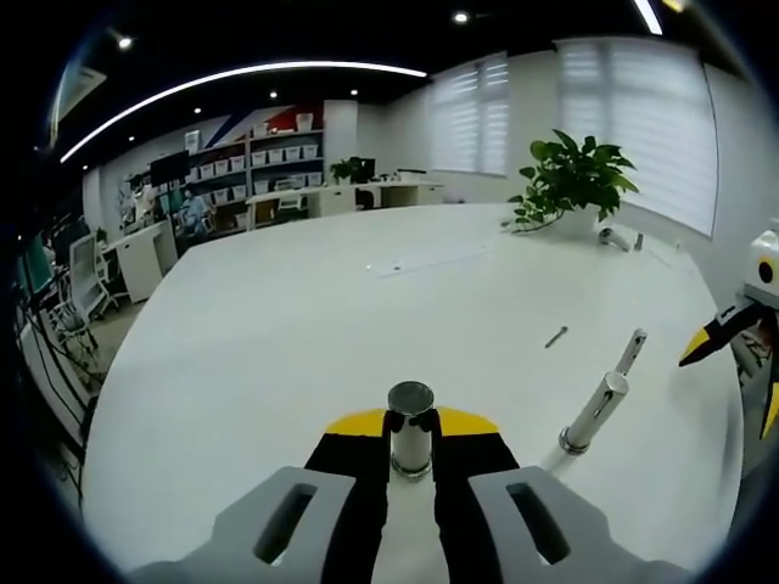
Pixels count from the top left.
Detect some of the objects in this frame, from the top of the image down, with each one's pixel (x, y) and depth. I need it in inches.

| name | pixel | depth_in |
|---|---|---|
| white window blind | [470, 105] | 107.4 |
| white storage bin | [303, 121] | 144.7 |
| white storage bin | [293, 152] | 151.9 |
| white storage bin | [275, 156] | 146.2 |
| white storage bin | [258, 158] | 140.6 |
| white storage bin | [314, 179] | 168.3 |
| green potted plant | [582, 185] | 22.9 |
| white storage bin | [239, 191] | 143.4 |
| white storage bin | [220, 196] | 137.5 |
| white desk | [324, 201] | 98.8 |

